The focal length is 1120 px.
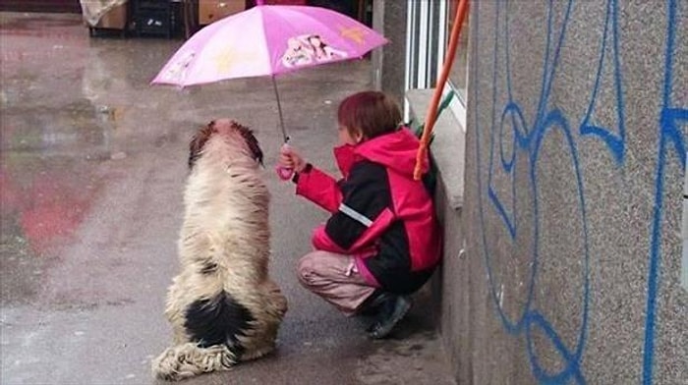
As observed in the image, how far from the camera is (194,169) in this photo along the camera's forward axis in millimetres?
4617

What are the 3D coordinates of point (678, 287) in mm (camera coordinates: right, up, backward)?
(537, -152, -1794)

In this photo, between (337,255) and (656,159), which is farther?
(337,255)

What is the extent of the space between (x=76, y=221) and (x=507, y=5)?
4.01 m

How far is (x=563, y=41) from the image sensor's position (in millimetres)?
2549

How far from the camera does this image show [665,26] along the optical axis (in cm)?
186

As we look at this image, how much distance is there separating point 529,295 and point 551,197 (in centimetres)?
40

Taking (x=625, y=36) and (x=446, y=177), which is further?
(x=446, y=177)

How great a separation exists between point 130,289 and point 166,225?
107cm

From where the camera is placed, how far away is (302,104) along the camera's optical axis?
10.5 m

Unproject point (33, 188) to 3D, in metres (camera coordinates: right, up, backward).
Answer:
(-2.06, 0.03, -7.41)

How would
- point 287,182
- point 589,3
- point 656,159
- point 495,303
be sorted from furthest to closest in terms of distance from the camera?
point 287,182 → point 495,303 → point 589,3 → point 656,159

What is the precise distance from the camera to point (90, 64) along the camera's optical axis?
12930 mm

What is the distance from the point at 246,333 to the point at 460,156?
1.20 meters

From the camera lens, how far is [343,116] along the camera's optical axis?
461 centimetres

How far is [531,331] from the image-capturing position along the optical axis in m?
2.96

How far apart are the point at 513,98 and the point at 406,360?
5.59ft

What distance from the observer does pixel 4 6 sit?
17453 millimetres

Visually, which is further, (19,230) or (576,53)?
(19,230)

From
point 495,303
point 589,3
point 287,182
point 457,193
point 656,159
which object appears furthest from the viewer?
point 287,182

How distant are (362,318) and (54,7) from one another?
44.6 feet

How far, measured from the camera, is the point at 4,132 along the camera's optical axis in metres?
9.24

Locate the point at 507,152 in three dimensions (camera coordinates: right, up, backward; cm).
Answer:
(48, 12, -326)
